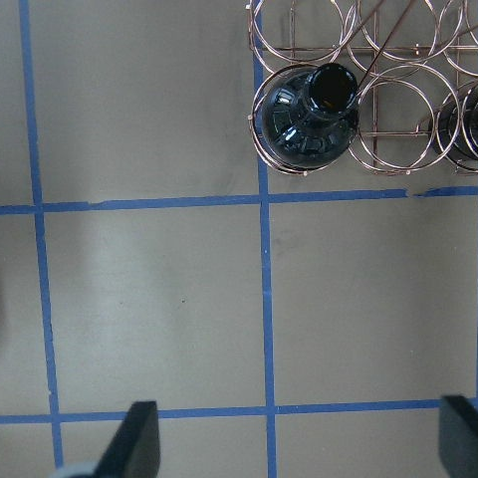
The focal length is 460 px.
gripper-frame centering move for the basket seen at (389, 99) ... 5 inches to the right and 7 inches up
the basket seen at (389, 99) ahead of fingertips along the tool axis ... 13 inches
